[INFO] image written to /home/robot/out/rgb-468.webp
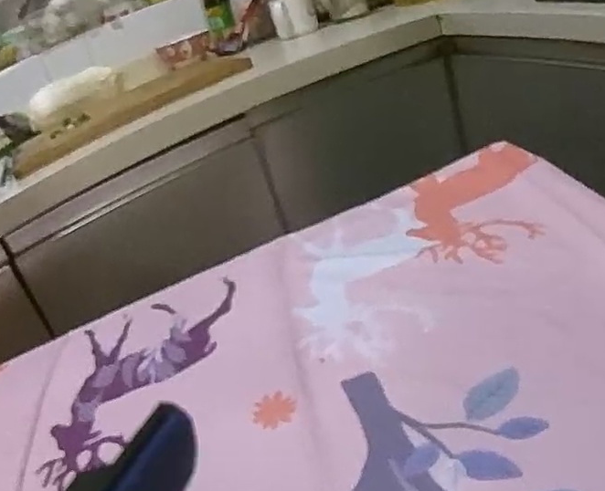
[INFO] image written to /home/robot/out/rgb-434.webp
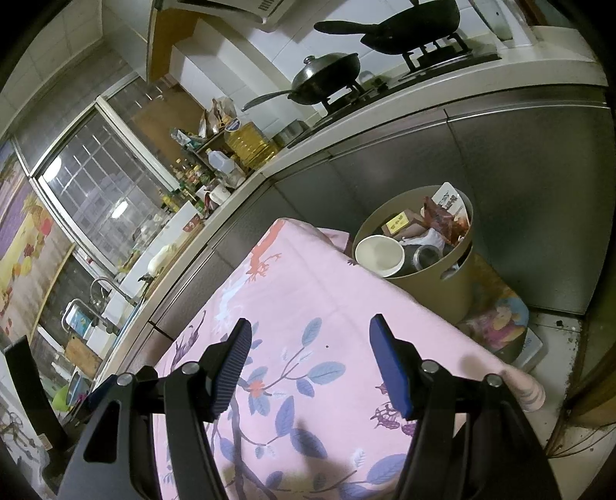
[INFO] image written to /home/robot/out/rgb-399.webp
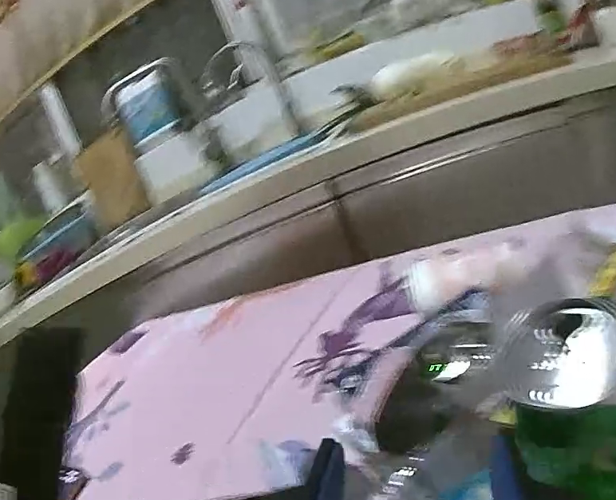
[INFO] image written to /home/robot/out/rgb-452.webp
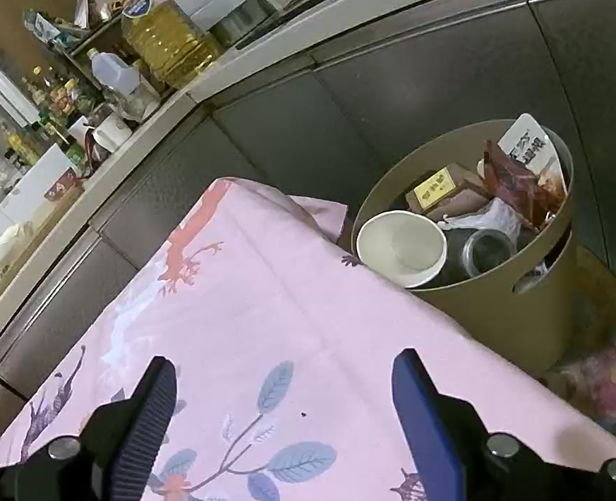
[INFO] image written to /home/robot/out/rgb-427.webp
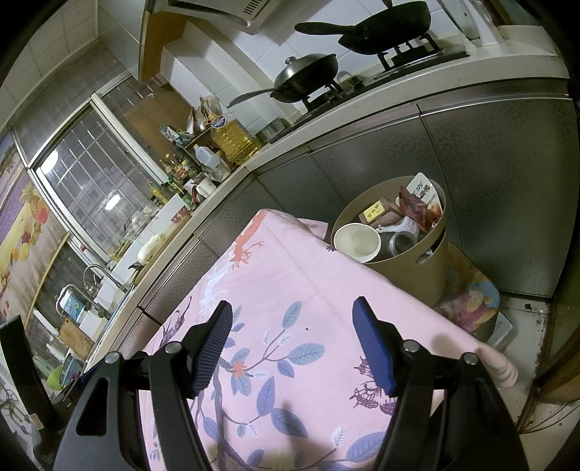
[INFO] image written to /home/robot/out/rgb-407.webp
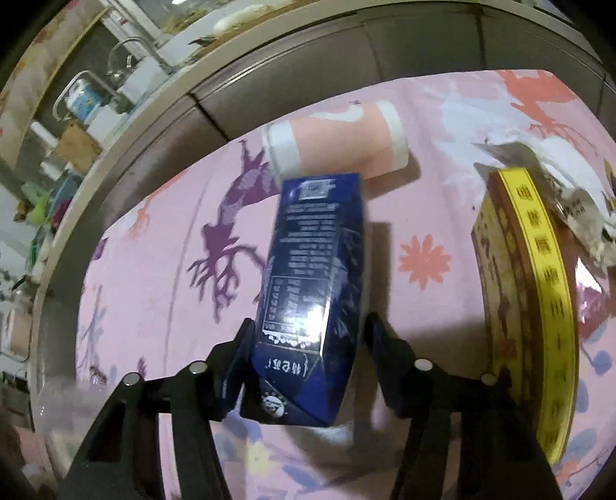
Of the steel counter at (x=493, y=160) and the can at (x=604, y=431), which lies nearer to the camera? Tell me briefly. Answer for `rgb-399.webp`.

Looks like the can.

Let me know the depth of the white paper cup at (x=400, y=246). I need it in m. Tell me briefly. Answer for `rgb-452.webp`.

Close to 0.369 m.

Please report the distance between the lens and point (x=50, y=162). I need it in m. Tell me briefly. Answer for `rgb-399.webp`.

Roughly 1.424 m from the viewpoint.

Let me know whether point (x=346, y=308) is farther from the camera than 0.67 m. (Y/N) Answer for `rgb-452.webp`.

N.

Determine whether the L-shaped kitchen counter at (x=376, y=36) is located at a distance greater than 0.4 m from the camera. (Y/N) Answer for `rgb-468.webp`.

Y.

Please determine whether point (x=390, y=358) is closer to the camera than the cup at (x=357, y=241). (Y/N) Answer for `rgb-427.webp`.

Y.

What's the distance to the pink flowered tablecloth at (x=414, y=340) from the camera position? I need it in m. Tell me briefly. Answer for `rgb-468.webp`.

0.379 m or so.

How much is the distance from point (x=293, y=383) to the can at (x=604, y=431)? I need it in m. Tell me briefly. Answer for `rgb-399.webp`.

Somewhere around 0.302 m.

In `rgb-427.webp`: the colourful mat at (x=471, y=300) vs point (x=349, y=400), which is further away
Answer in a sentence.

The colourful mat at (x=471, y=300) sits farther back.

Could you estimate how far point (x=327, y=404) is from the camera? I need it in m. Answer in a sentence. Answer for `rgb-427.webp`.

The depth is 0.172 m.

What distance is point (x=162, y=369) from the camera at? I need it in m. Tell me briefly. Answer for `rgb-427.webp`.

Depth: 0.059 m.

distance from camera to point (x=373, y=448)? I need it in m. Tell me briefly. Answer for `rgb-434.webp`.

0.151 m, roughly.

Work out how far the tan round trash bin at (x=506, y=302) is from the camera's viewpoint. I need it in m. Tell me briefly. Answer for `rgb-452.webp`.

0.299 m.

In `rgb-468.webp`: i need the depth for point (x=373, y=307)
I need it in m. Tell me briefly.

Estimated at 0.426 m.

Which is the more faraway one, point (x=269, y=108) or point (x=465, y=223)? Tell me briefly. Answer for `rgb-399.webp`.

Point (x=269, y=108), I'd say.

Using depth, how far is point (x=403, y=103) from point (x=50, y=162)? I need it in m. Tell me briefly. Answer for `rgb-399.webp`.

1.194 m or so.

